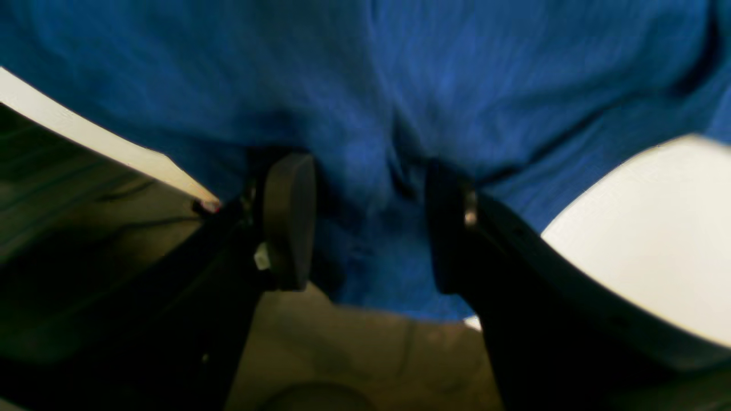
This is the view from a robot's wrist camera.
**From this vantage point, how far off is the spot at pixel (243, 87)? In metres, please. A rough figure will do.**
~0.12 metres

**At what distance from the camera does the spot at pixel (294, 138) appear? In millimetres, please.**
~122 millimetres

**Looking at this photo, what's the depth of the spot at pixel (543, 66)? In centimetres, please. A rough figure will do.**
~12 centimetres

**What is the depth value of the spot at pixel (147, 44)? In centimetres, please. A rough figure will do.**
~11 centimetres

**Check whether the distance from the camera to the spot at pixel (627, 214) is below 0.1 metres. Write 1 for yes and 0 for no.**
0

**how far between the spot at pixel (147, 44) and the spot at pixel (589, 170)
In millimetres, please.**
~188 millimetres

